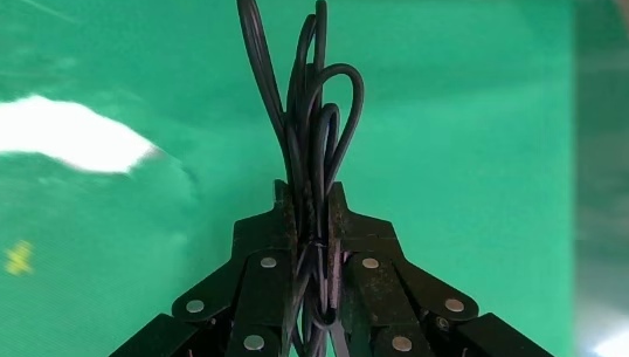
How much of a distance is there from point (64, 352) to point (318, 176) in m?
0.183

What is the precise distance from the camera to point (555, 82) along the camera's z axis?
1.108ft

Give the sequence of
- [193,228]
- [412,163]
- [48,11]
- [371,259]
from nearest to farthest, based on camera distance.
[371,259], [48,11], [193,228], [412,163]

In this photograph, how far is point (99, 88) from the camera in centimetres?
23.6

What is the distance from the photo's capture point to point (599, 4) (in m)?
0.343

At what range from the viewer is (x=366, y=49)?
286 millimetres

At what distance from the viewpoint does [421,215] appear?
0.312 m

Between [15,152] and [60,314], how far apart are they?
8.2 cm

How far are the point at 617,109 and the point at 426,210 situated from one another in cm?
16.0

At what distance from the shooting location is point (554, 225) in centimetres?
35.3

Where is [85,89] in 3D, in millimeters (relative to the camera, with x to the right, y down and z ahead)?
(-108, -42, 234)

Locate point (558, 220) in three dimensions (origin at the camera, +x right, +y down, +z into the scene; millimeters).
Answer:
(163, 28, 354)

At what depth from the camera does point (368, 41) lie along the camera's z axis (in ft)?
0.937

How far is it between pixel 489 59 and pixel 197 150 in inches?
7.26

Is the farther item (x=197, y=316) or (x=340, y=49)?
(x=340, y=49)

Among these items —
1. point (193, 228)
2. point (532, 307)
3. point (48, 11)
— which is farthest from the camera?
point (532, 307)

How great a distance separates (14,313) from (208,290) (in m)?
0.183

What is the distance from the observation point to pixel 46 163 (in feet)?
0.759

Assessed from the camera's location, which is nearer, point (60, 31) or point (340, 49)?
point (60, 31)

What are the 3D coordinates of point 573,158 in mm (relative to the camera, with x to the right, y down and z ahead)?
(171, -13, 351)

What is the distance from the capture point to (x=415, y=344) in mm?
90

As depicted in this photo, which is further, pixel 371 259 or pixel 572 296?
pixel 572 296

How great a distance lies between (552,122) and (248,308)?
300mm
